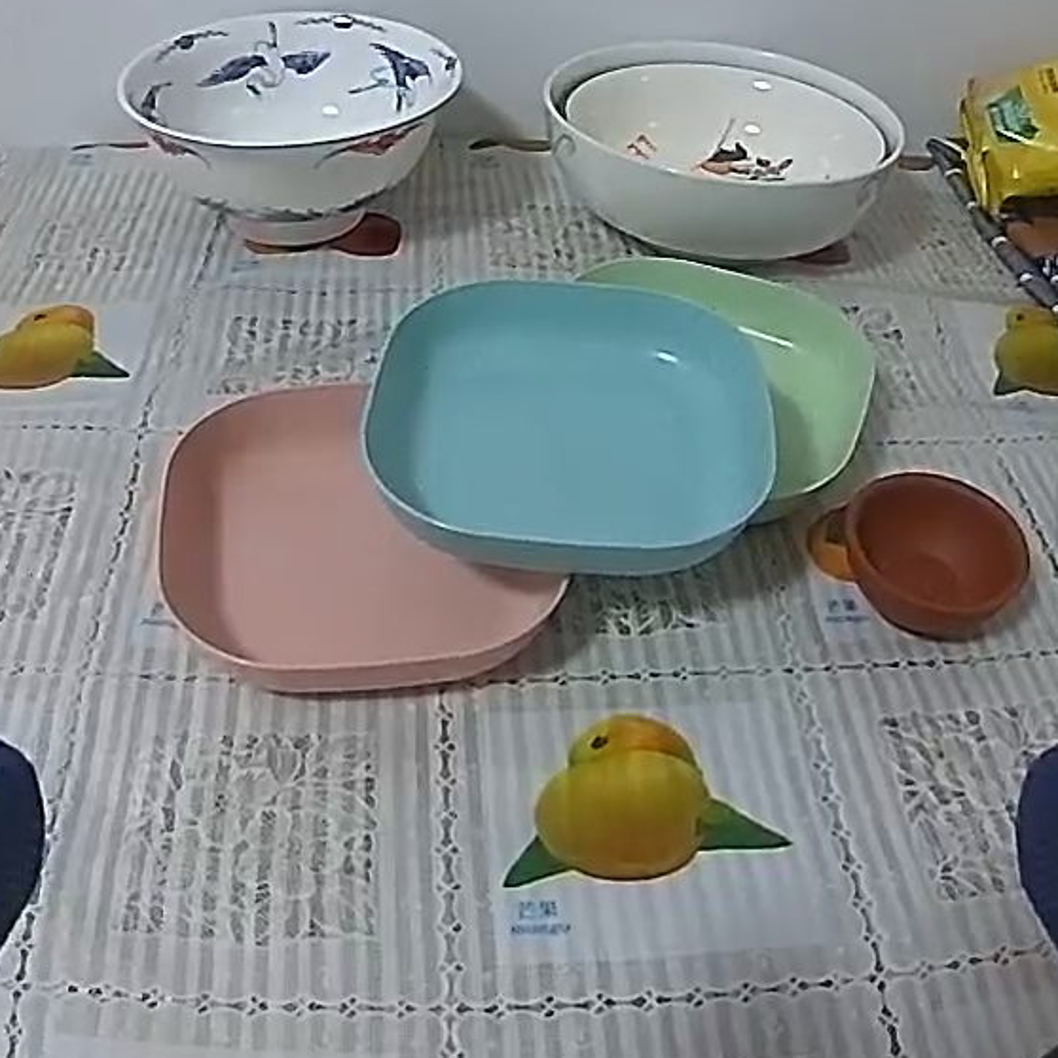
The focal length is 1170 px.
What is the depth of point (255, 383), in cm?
49.6
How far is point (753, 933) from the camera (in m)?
0.308
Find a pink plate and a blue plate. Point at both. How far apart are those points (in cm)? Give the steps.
Pink plate: pixel (291, 573), depth ≈ 40.7 cm
Blue plate: pixel (545, 419), depth ≈ 43.5 cm
Offset in the image plane ≈ 10.5 cm
Depth offset = 43.5 − 40.7 = 2.8 cm
Straight-line distance = √(offset in the image plane² + depth offset²) = √(10.5² + 2.8²) = 10.9 cm
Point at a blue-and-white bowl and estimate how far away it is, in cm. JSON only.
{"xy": [291, 103], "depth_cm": 64.7}
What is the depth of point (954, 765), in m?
0.359
